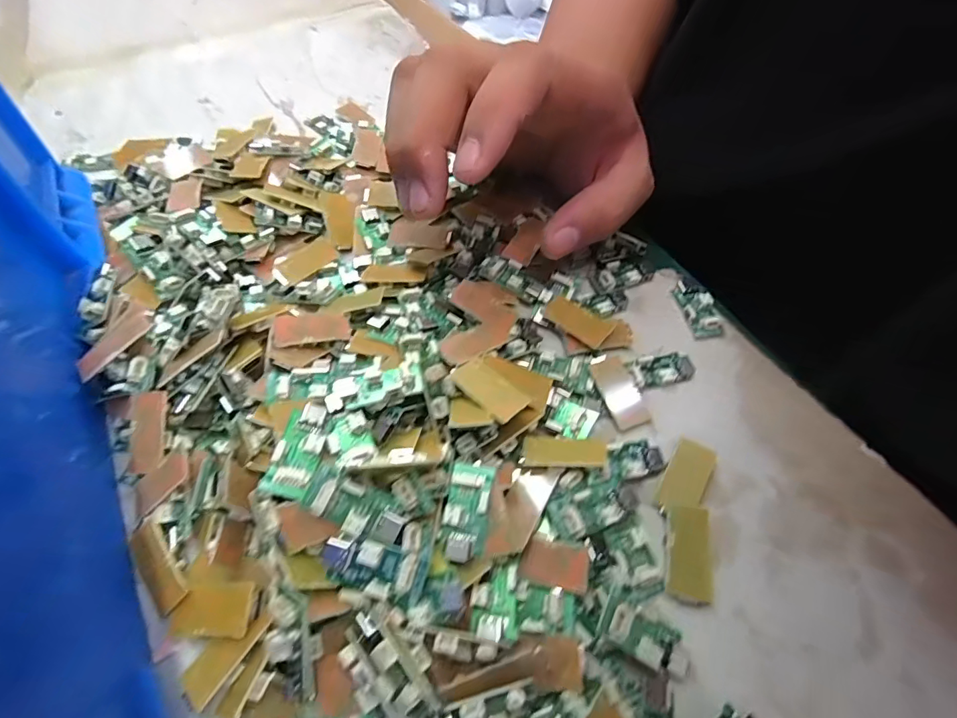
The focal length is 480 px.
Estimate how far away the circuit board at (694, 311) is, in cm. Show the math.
Endpoints: (682, 276), (714, 338)
True size ~ 3.3 cm
Apparent size = sqrt((714 - 682)**2 + (338 - 276)**2) = 70 px
Distance from the camera = focal length * true size / apparent size = 480 * 3.3 / 70 = 22.6 cm
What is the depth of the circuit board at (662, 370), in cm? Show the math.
Endpoints: (632, 375), (693, 365)
True size ~ 2.7 cm
Apparent size = sqrt((693 - 632)**2 + (375 - 365)**2) = 62 px
Distance from the camera = focal length * true size / apparent size = 480 * 2.7 / 62 = 20.9 cm
